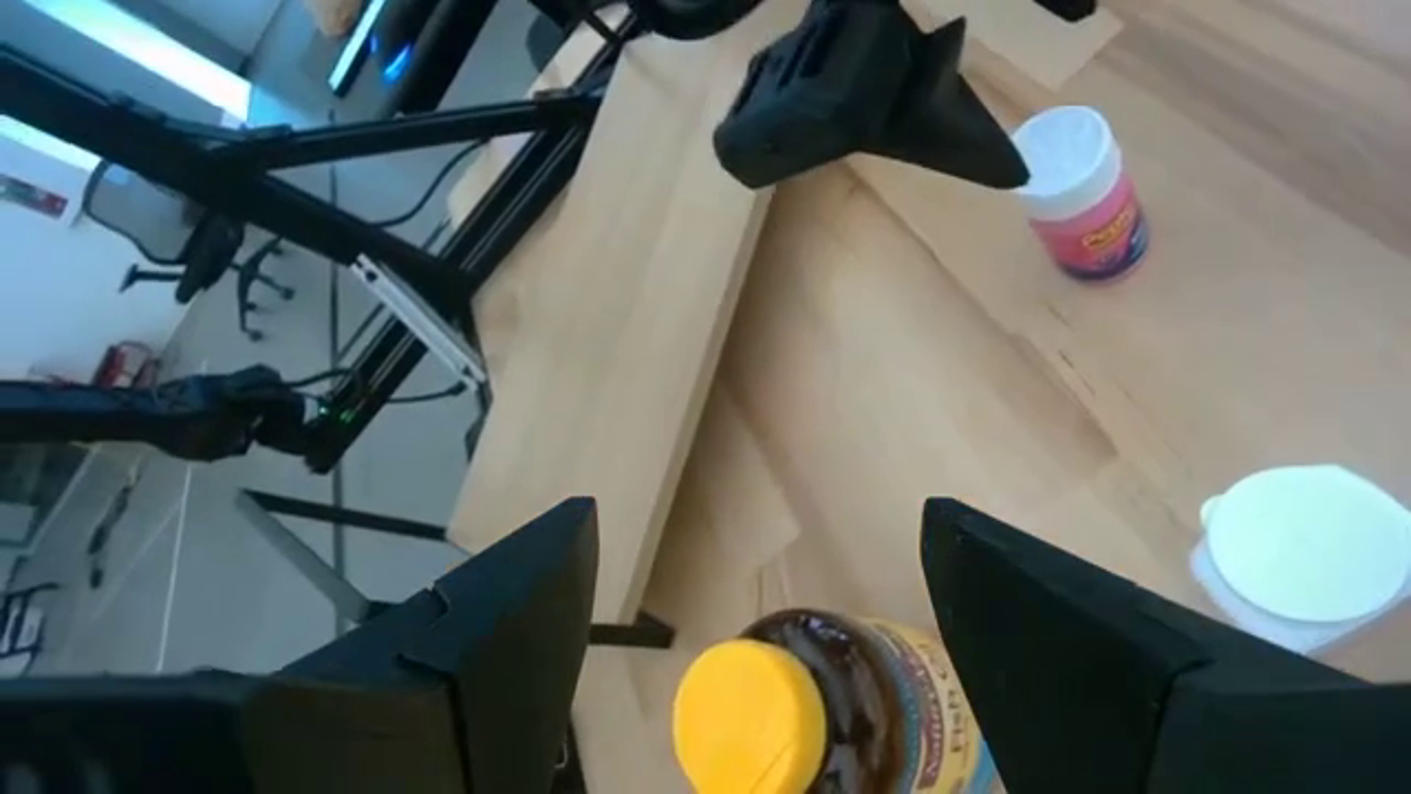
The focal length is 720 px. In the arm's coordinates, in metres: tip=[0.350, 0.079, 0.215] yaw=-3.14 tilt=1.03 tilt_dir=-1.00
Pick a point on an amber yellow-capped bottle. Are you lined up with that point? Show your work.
Amber yellow-capped bottle: at (772, 717)
Where the gripper would land if lowered vertically: (1136, 652)
Error right in the picture ≈ -0.066 m
Error up in the picture ≈ -0.024 m
Picture right, in the arm's axes = (cos(yaw), sin(yaw)) = (cos(-3.14), sin(-3.14)) = (-1.000, -0.002)
Picture up, in the arm's axes = (-sin(yaw), cos(yaw)) = (0.002, -1.000)
Move = error right * picture right + error up * picture up = -0.066 * (-1.000, -0.002) + (-0.024) * (0.002, -1.000) = (0.066, 0.024) m
Goal = tip + move = (0.350, 0.079) + (0.066, 0.024) = (0.416, 0.103) m
Distance to move = sqrt(0.066^2 + 0.024^2) = 0.070 m
Lined up (within 0.02 m)? 0.070 >= 0.02, so no
